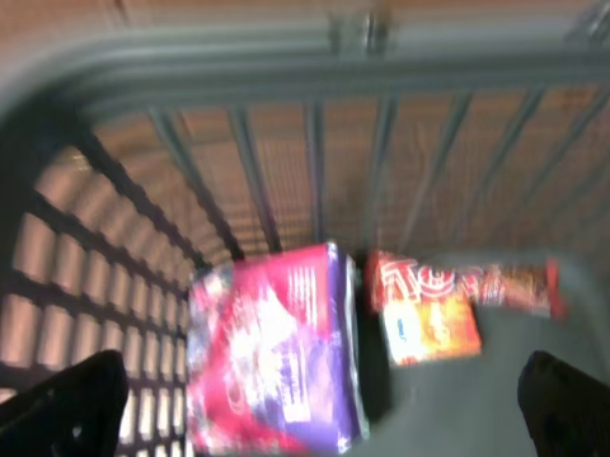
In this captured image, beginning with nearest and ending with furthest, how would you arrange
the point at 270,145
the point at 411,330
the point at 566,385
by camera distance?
the point at 566,385
the point at 270,145
the point at 411,330

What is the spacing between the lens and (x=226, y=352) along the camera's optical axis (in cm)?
29.3

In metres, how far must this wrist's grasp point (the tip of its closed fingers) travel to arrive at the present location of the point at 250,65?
0.124

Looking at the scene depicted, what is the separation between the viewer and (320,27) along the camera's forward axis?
0.506ft

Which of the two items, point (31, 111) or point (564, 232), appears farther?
point (564, 232)

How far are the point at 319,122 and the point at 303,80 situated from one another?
0.098ft

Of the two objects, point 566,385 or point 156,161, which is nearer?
point 566,385

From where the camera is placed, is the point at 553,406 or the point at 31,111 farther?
the point at 31,111

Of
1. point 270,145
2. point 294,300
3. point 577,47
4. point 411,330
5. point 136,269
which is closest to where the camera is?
point 577,47

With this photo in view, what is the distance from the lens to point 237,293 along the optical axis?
30.4cm

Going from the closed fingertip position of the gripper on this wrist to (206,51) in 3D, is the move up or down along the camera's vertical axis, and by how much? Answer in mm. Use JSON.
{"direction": "up", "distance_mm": 102}

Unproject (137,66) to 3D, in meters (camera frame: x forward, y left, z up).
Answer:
(0.163, 0.065, 0.064)

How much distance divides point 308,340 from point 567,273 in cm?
25.7

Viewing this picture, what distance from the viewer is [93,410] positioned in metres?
0.088

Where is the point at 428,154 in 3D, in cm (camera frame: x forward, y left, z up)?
(23.0, -7.0, 4.2)

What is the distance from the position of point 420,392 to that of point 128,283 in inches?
9.59

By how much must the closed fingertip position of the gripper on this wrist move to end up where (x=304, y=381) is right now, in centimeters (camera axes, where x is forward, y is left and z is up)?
(17.3, 0.3, -6.6)

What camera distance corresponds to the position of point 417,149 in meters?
0.226

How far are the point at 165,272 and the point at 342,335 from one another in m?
0.132

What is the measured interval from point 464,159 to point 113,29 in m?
0.187

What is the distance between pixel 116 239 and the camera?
0.236 metres

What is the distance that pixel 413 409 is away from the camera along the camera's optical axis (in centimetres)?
33.6

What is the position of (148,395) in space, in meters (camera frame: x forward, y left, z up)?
(0.265, 0.100, -0.107)

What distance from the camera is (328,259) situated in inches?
11.38

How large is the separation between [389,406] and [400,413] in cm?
1.0

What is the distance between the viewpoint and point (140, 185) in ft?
0.778

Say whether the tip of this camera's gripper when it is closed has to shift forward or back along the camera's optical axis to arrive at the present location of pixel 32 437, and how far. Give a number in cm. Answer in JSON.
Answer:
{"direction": "back", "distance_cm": 2.4}
